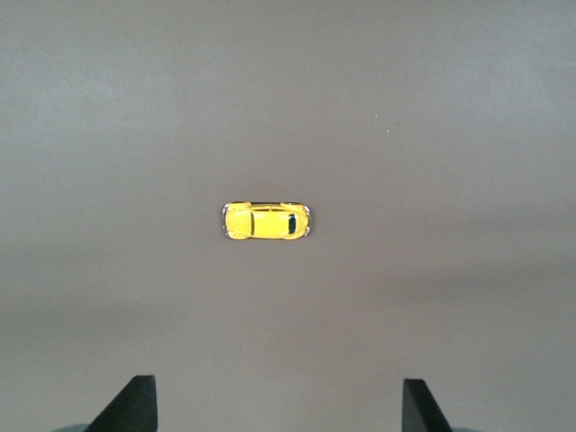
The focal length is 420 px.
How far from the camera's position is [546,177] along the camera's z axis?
21.11 inches

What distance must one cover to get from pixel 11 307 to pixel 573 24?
2.698 feet

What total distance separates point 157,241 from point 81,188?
0.384 ft

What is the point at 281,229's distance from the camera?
0.527m

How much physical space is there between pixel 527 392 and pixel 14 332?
751 mm

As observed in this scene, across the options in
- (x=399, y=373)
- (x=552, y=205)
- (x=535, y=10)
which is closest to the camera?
(x=535, y=10)

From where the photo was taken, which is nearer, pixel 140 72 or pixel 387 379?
pixel 140 72

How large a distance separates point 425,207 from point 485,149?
106 millimetres

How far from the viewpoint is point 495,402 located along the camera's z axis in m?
0.601

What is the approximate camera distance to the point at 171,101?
53.5 cm

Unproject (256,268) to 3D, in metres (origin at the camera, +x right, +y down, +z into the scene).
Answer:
(-0.042, 0.072, 0.573)

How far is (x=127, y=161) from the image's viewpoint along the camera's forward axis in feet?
1.807

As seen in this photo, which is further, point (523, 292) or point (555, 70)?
point (523, 292)

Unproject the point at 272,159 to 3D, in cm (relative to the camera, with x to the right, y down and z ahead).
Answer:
(-1.9, -7.3, 54.5)

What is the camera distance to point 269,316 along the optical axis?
0.586 metres

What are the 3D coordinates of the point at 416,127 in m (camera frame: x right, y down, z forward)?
(0.163, -0.112, 0.531)

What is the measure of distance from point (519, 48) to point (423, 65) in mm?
120

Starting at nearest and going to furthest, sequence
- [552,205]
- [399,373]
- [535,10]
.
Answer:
[535,10] < [552,205] < [399,373]

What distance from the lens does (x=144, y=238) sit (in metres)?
0.570

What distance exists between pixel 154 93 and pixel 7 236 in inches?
10.92

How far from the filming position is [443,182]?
1.780 ft

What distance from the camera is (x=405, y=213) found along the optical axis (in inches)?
21.72

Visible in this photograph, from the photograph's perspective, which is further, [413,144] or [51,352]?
[51,352]
